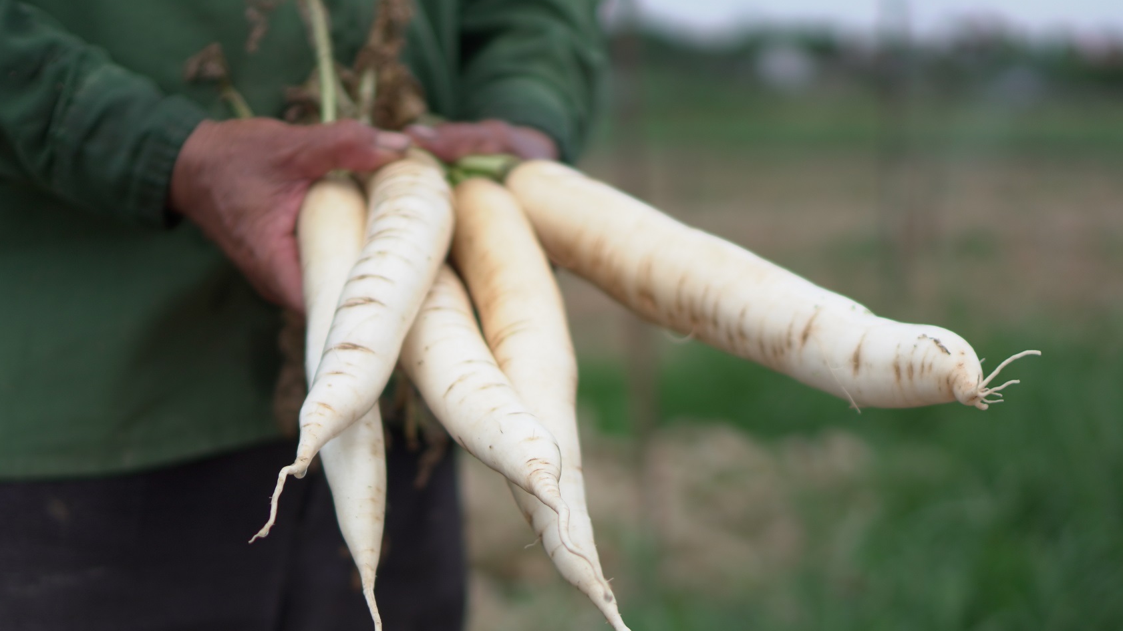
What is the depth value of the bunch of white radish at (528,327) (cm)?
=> 72.8
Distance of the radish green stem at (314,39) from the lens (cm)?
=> 78.0
